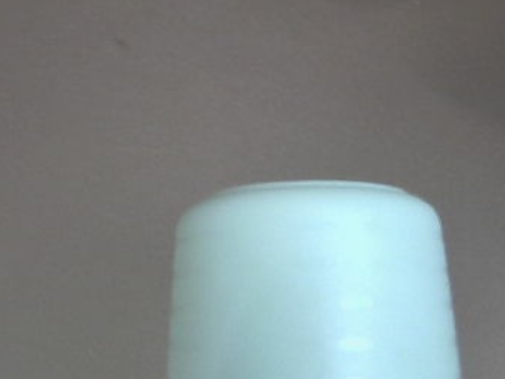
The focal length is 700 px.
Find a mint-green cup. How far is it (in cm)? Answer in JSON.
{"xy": [314, 348], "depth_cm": 10.5}
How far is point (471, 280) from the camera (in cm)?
31.1
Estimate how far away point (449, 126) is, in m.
0.21
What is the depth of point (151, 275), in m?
0.32
